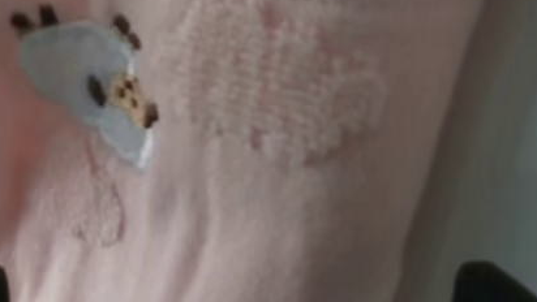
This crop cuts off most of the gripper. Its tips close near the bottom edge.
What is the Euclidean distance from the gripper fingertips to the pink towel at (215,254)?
2.6 centimetres.
